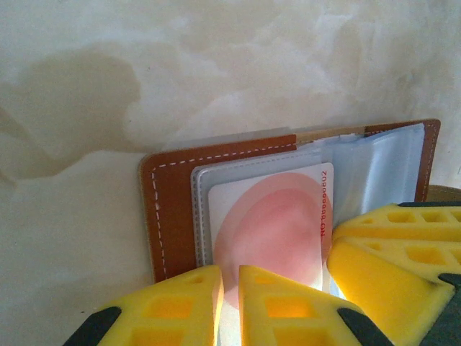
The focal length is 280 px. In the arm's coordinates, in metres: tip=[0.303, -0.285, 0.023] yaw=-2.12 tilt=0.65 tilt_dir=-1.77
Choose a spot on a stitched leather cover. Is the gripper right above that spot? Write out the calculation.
Stitched leather cover: at (166, 172)
Going straight down, the gripper lands at: (226, 277)
Offset right in the image ≈ -0.017 m
Offset up in the image ≈ 0.038 m
Image right, in the arm's axes = (cos(yaw), sin(yaw)) = (cos(-2.12), sin(-2.12)) = (-0.522, -0.853)
Image up, in the arm's axes = (-sin(yaw), cos(yaw)) = (0.853, -0.522)
Move = offset right × image right + offset up × image up = -0.017 × (-0.522, -0.853) + 0.038 × (0.853, -0.522) = (0.041, -0.005) m
Target = tip + move = (0.303, -0.285) + (0.041, -0.005) = (0.344, -0.290) m
Distance to move = √(0.041² + (-0.005)²) = 0.041 m
Lined up (within 0.02 m)? 0.041 ≥ 0.02, so no
